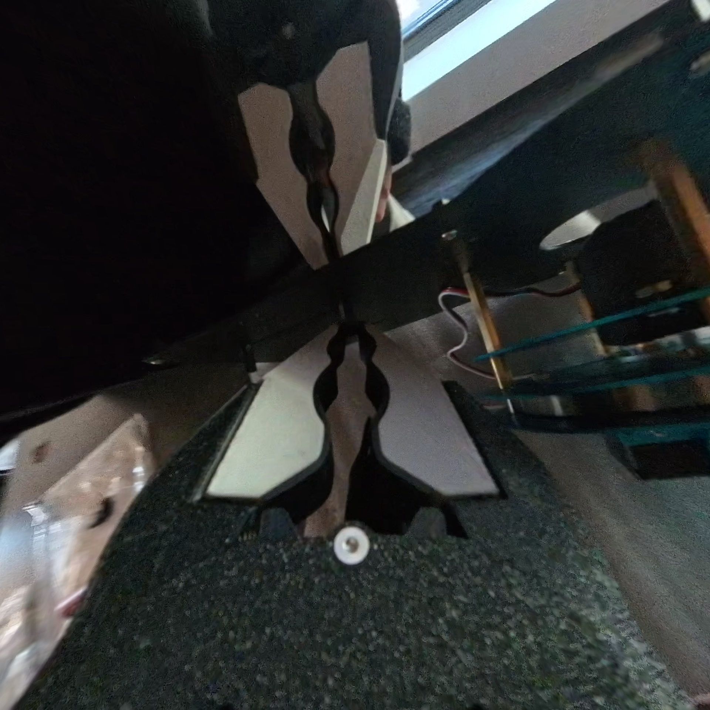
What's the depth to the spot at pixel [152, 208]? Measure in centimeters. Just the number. 19.9
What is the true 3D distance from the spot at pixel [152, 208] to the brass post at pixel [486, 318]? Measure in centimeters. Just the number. 22.0
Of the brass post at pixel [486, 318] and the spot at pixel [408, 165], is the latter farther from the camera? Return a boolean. true
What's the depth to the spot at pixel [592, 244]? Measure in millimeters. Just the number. 104
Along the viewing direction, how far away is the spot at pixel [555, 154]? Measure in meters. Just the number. 0.070
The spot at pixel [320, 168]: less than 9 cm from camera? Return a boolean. false
